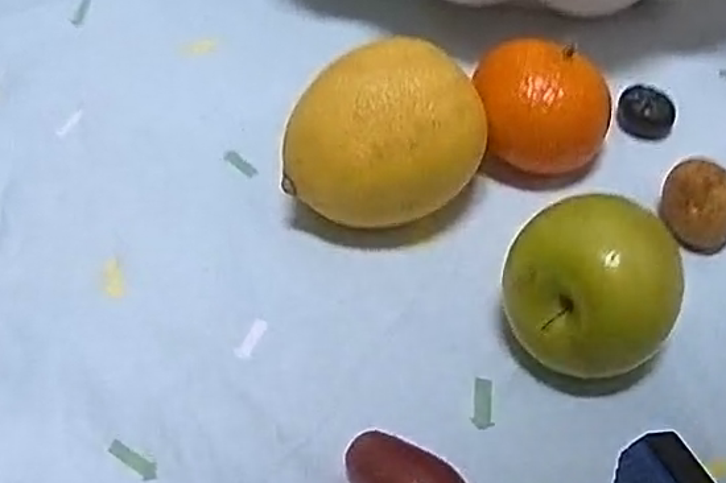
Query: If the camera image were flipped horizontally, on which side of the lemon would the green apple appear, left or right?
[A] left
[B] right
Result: A
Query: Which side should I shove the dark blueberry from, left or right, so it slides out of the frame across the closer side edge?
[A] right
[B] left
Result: B
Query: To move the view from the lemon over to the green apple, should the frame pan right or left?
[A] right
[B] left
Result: A
